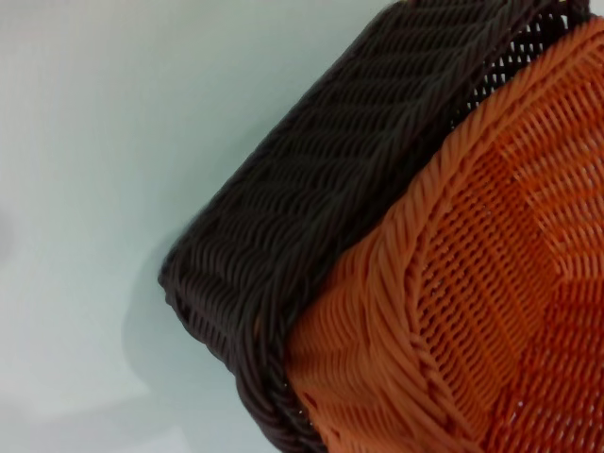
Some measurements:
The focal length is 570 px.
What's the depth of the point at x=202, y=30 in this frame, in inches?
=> 10.5 inches
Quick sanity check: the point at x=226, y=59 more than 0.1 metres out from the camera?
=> yep
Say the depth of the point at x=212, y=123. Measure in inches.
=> 11.1 inches
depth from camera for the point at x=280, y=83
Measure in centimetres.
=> 30.6 centimetres
